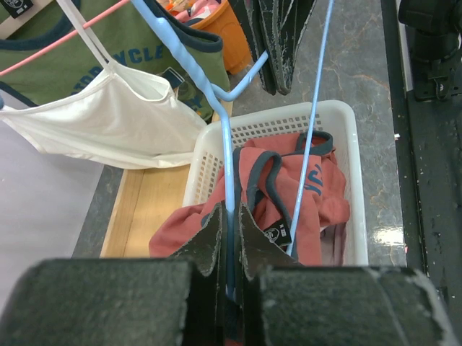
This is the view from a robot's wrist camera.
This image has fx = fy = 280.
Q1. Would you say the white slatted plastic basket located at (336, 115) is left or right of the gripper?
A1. The white slatted plastic basket located at (336, 115)? right.

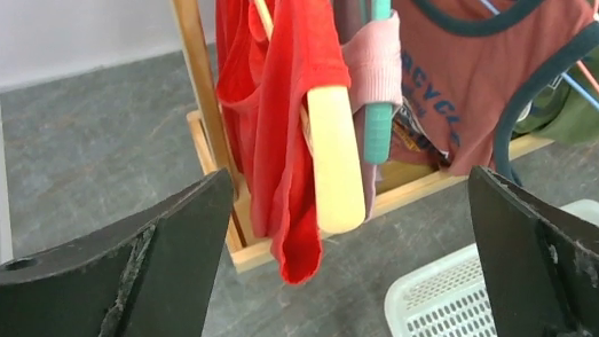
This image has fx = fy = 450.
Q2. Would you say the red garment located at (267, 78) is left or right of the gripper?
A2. The red garment located at (267, 78)? left.

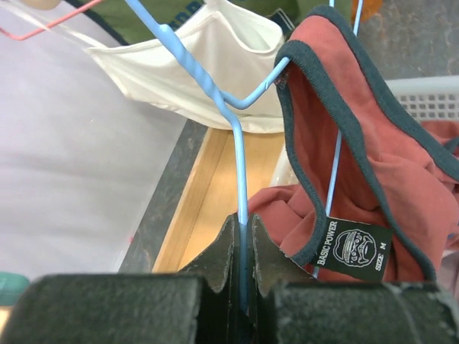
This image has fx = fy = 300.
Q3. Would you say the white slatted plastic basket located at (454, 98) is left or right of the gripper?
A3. The white slatted plastic basket located at (454, 98)? right.

